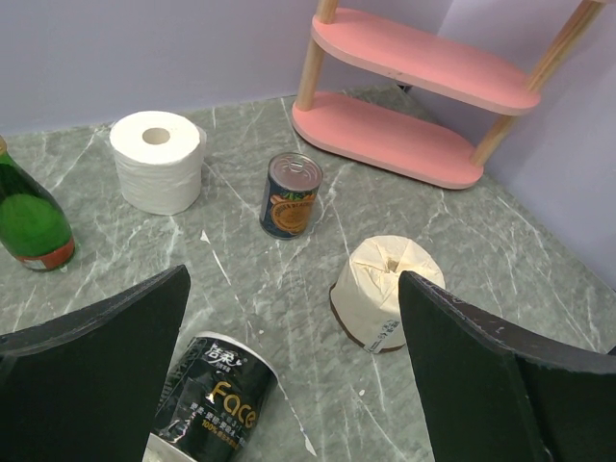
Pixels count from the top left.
- Can I get the width of the can at (294, 175)?
- Approximately 2.7 inches
- Which object has the greater depth, the can at (294, 175) or the green bottle at (35, 228)?
- The can
- I'm curious how long the can at (294, 175) is.
- Approximately 4.9 inches
- How far does the green bottle at (35, 228) sit from the can at (294, 175)?
- Approximately 11.8 inches
